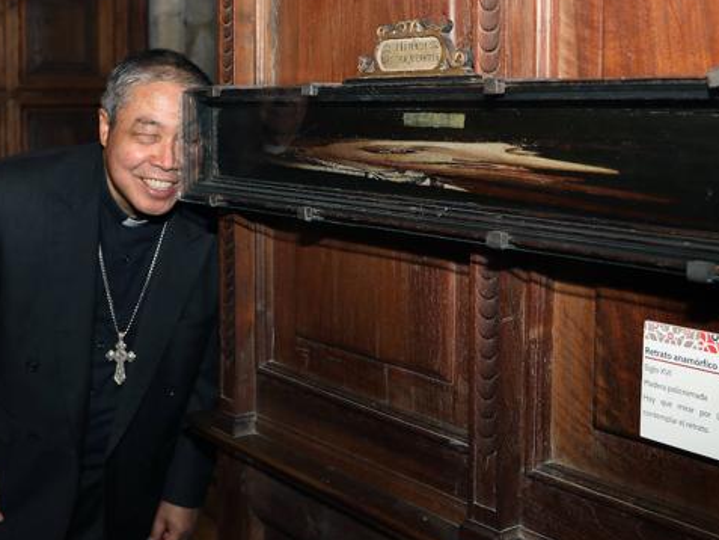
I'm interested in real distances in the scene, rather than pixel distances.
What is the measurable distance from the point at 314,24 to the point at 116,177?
57 cm

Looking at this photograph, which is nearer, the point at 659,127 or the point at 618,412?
the point at 659,127

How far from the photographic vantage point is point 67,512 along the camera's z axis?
2.52m

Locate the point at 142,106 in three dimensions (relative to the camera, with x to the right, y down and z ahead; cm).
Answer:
(-42, -32, 221)

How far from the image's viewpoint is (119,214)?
2.55 meters

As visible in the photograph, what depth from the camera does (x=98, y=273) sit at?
2549 millimetres

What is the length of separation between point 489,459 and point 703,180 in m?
0.59

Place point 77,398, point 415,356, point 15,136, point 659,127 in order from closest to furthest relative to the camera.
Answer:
point 659,127 < point 415,356 < point 77,398 < point 15,136

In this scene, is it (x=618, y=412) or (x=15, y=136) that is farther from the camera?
(x=15, y=136)

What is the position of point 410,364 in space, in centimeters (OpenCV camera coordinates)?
(8, 16, 190)

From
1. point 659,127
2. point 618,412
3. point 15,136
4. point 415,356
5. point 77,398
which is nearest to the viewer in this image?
point 659,127

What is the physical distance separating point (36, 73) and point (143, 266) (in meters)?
2.50

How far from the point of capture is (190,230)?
2.50 m

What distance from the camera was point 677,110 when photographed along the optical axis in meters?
1.30

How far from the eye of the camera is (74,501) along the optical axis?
2542 millimetres

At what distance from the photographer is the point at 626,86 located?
1.33 metres

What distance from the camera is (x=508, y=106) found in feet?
4.91

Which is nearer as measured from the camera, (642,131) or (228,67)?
(642,131)

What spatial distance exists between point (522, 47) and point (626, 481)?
2.01ft

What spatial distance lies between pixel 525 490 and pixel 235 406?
758 millimetres

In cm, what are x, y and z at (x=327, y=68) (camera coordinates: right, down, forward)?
(-5, -35, 197)

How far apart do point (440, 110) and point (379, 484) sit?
687mm

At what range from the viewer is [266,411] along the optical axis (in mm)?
2262
